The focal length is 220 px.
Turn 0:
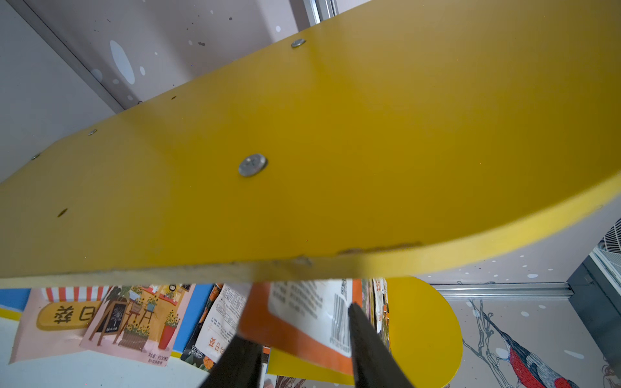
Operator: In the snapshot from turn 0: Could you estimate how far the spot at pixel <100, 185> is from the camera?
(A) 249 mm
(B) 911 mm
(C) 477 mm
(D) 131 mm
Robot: D
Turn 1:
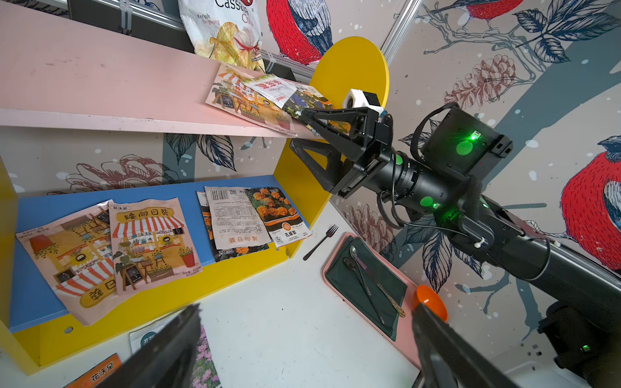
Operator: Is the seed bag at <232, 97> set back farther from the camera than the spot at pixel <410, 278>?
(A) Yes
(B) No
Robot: B
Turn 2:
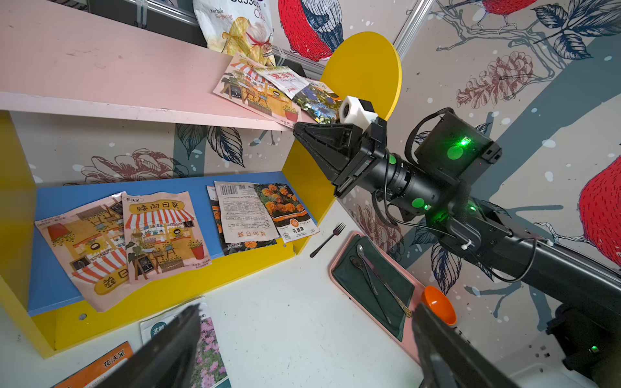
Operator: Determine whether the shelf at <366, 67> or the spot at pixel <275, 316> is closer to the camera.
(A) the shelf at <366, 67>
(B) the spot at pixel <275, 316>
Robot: A
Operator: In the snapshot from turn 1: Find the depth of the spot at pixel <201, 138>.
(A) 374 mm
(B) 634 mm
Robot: B
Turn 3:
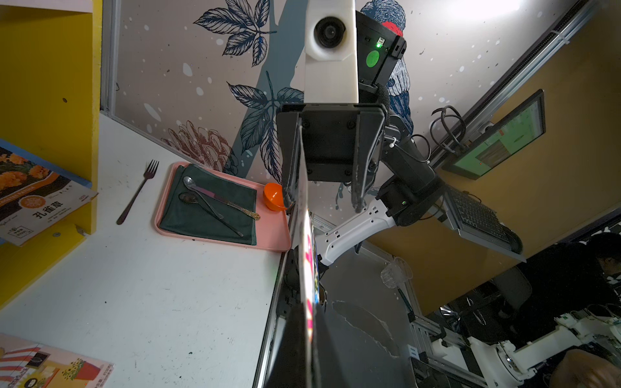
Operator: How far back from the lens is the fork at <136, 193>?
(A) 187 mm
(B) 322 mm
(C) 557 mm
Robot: C
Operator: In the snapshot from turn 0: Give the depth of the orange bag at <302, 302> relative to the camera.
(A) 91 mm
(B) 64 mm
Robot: A
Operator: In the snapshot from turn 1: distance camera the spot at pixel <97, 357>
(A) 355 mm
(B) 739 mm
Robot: A
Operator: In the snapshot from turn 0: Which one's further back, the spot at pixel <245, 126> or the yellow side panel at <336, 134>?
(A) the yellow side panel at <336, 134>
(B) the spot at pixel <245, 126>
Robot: B
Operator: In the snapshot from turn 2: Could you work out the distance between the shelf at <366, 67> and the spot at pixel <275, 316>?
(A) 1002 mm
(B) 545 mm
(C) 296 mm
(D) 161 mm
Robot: B
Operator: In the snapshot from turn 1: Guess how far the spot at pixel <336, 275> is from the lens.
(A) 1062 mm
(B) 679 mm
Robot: B
